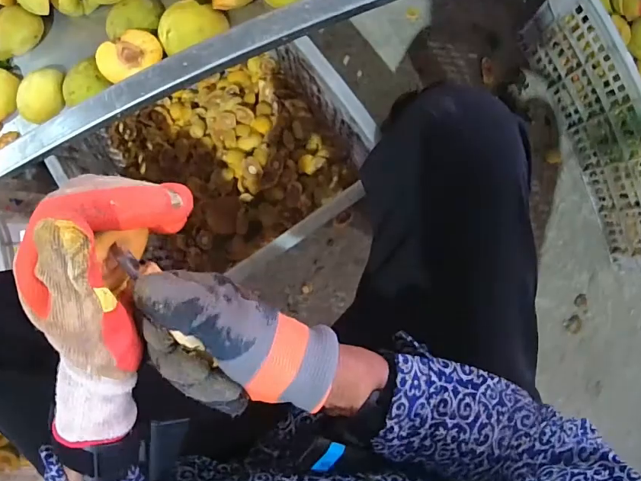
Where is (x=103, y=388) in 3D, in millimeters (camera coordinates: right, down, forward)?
(-135, 98, 269)

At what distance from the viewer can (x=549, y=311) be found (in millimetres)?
814

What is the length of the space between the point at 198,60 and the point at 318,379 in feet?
0.85

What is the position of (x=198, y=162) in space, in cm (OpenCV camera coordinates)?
(-19.1, -12.5, 72.2)

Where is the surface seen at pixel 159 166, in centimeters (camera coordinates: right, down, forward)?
(-26.4, -12.2, 73.6)

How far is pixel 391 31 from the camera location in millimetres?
792

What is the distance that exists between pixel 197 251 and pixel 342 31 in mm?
471

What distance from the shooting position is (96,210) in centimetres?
22.3

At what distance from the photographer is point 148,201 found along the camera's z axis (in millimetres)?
237

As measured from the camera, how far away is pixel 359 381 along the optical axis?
30.0 cm

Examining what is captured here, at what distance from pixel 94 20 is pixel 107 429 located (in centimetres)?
39.3

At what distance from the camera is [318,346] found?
28.9 cm

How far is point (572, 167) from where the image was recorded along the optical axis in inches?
31.11

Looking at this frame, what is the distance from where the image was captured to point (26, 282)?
0.23m

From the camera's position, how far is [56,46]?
1.321 ft

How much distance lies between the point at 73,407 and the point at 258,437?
17.4 centimetres
